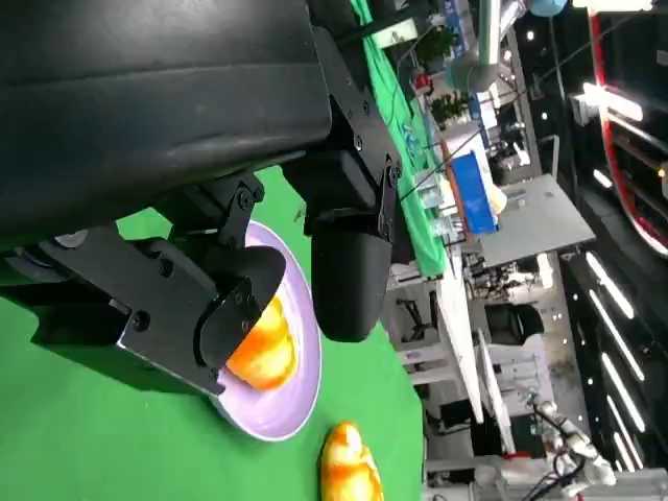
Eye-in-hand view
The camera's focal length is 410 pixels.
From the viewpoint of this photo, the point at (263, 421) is 0.35 metres away.
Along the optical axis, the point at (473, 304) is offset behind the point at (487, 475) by 0.70 metres.
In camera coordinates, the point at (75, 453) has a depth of 0.21 metres.
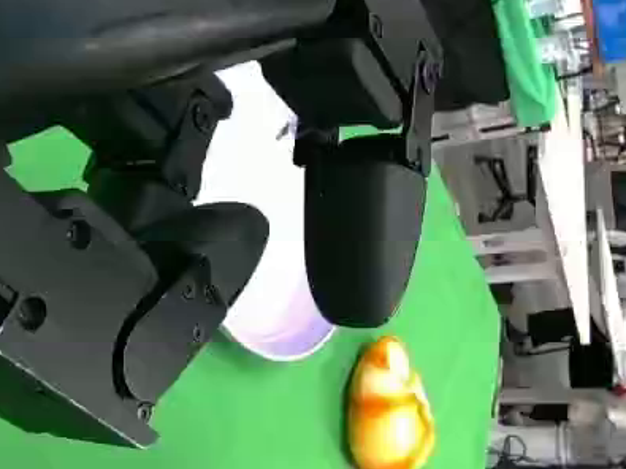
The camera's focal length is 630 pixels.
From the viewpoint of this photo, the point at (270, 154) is 0.42 metres away.
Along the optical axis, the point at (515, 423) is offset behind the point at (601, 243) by 0.70 metres.
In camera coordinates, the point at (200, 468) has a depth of 0.32 metres.
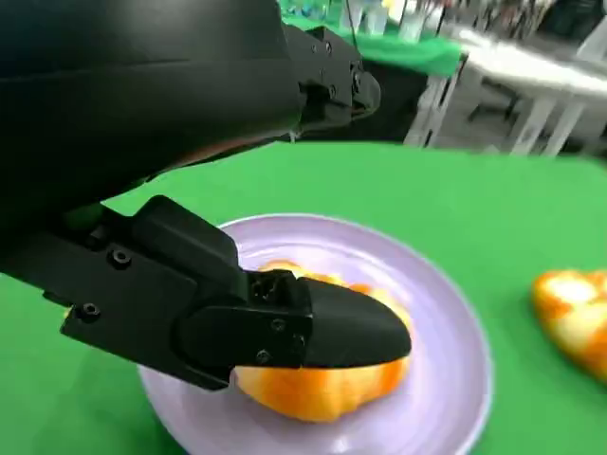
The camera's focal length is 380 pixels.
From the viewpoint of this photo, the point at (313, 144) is 0.49 metres away.
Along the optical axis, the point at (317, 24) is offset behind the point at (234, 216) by 0.49 metres.
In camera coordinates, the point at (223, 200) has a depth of 0.35 metres.
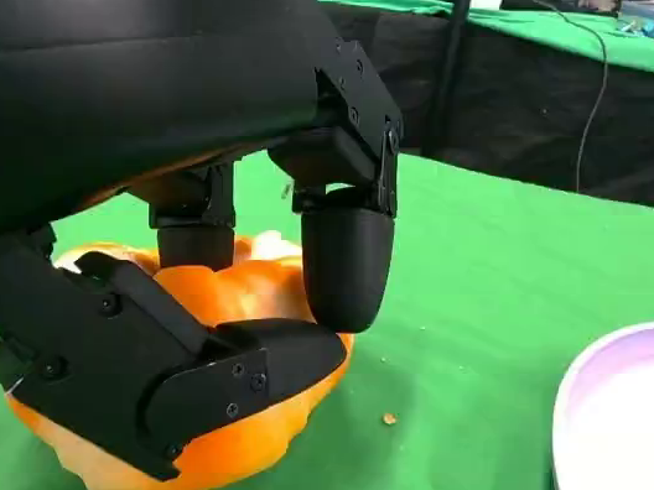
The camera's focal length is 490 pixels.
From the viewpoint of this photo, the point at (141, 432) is 0.08 metres away.
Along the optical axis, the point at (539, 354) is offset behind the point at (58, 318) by 0.14 metres.
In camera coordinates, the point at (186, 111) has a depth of 0.07 metres.
